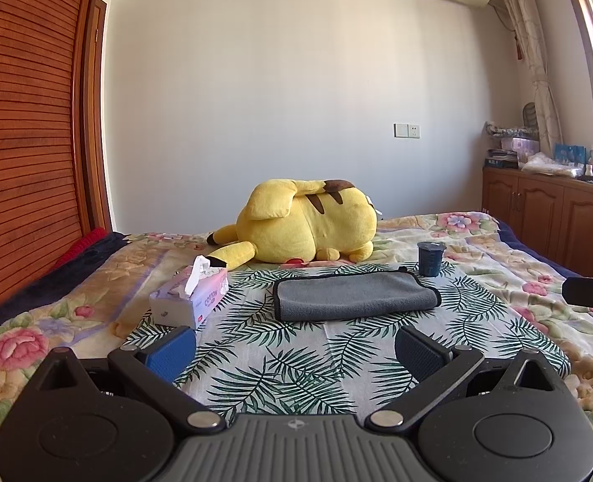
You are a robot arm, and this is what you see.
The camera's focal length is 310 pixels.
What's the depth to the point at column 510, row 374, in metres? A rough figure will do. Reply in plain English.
The camera is separated from the point at column 510, row 374 by 0.07 m.

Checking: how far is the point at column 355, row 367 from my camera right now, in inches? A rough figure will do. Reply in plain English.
In this image, the depth of the point at column 355, row 367 is roughly 14 in.

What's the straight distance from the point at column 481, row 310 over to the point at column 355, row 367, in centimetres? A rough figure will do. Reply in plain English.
The 3D distance between the point at column 481, row 310 and the point at column 355, row 367 comes to 28 cm.

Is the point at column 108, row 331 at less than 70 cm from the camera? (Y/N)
Y

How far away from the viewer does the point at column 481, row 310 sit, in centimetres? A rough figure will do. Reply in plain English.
From the viewpoint of this photo, the point at column 481, row 310 is 47 cm away.

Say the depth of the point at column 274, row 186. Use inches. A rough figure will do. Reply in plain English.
The point at column 274, row 186 lies at roughly 31 in from the camera.

